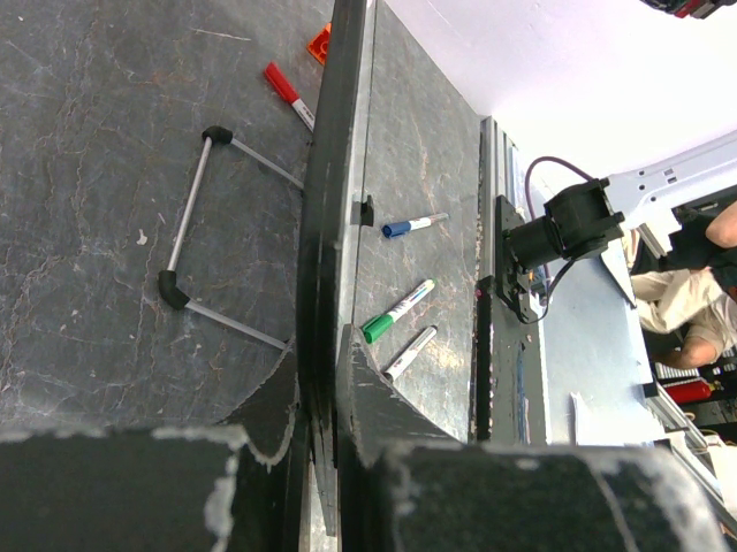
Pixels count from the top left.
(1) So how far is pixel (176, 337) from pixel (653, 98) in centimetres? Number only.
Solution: 87.0
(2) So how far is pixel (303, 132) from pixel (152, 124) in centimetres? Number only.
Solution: 16.0
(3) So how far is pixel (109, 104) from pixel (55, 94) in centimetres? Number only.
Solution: 3.4
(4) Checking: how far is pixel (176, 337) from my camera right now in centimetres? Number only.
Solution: 29.2
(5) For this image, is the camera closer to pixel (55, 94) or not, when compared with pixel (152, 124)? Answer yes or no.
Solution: Yes.
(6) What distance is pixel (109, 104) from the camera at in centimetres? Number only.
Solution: 31.3
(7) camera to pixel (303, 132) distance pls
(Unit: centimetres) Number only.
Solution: 46.4
